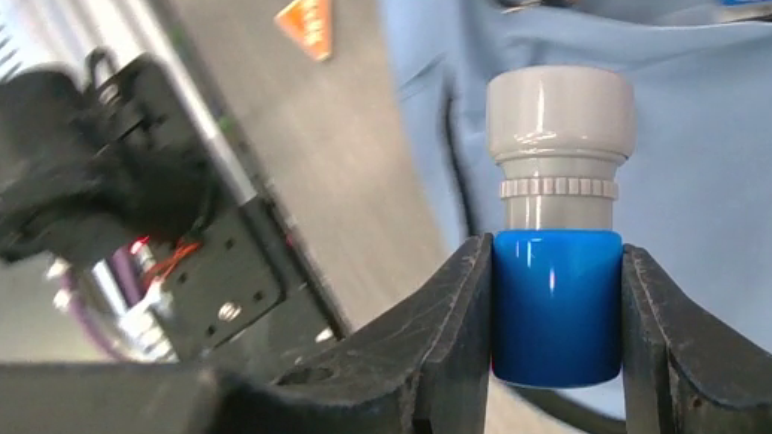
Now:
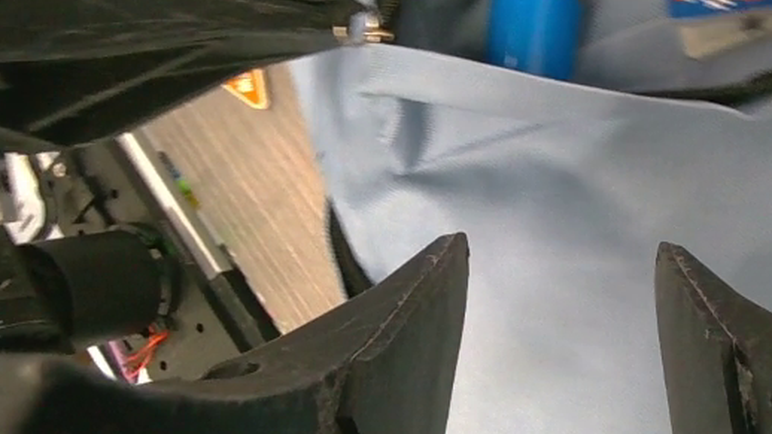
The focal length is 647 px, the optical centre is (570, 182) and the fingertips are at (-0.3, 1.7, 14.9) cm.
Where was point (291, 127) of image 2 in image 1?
[350, 78]
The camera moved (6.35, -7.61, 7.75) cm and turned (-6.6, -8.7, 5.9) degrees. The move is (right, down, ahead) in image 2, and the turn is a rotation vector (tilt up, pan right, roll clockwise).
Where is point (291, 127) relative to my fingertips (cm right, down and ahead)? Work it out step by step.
Match in image 1: (350, 78)
Lens distortion: small
Corrected for the turn = (350, 78) rotated by (6.6, 8.7, -5.9) degrees = (438, 24)
Parallax in x = 438 - 291 = 147 px
Pixels from centre = 438 - 570 = -132 px
Depth = (focal length * move right - pixels from centre * move ahead) / parallax = (647 * 6.35 - (-132) * 7.75) / 147 = (4108.45 - (-1023)) / 147 = 5131.45 / 147 = 34.9 cm
Right of the camera ≈ -15.2 cm
Down from the camera ≈ -3.0 cm
From the fingertips = (right, down, depth) - fingertips = (-15.2, -3.0, 34.9) - (-0.3, 1.7, 14.9) = (-14.9, -4.7, 20.0) cm
Would closing now pinch that exact spot? no
